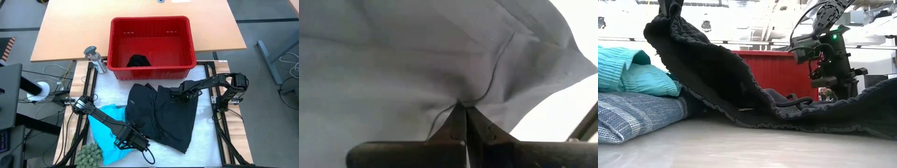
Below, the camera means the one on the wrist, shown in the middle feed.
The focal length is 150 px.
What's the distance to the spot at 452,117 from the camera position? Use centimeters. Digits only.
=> 7.9
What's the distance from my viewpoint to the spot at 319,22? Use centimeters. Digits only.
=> 7.0
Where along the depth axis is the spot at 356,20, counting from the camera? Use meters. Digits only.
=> 0.075
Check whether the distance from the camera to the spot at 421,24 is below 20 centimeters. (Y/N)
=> Y
